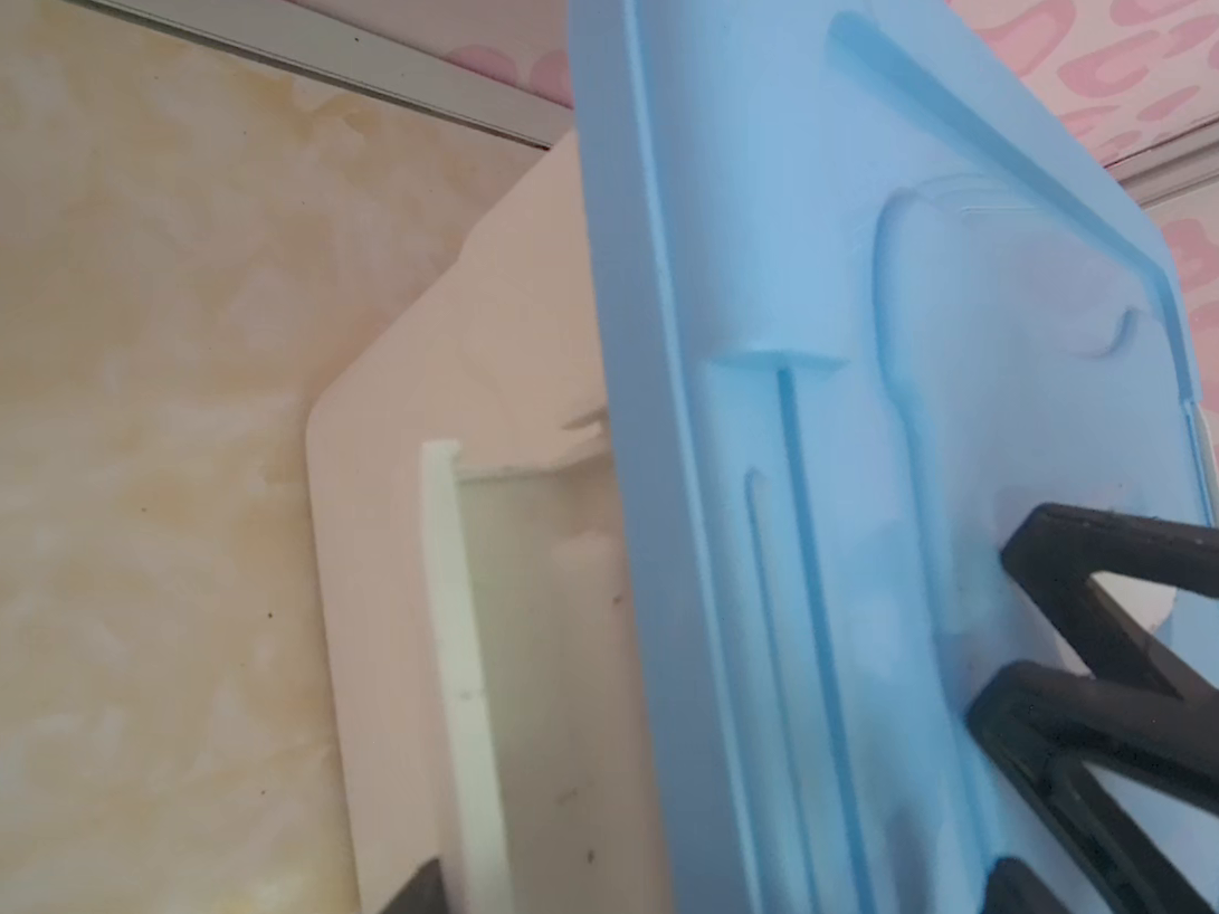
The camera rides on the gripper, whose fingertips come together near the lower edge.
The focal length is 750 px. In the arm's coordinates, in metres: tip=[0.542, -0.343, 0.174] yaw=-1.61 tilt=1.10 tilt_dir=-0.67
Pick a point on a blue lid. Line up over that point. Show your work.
Blue lid: at (893, 317)
Going straight down, the gripper lands at: (713, 906)
Offset right in the picture ~ 0.014 m
Offset up in the picture ~ 0.076 m
Picture right, in the arm's axes = (cos(yaw), sin(yaw)) = (cos(-1.61), sin(-1.61)) = (-0.039, -0.999)
Picture up, in the arm's axes = (-sin(yaw), cos(yaw)) = (0.999, -0.039)
Move = offset right * picture right + offset up * picture up = 0.014 * (-0.039, -0.999) + 0.076 * (0.999, -0.039) = (0.075, -0.017) m
Target = tip + move = (0.542, -0.343) + (0.075, -0.017) = (0.617, -0.360) m
Distance to move = sqrt(0.075**2 + (-0.017)**2) = 0.077 m
Lined up before the move (within 0.02 m)? 0.077 >= 0.02, so no
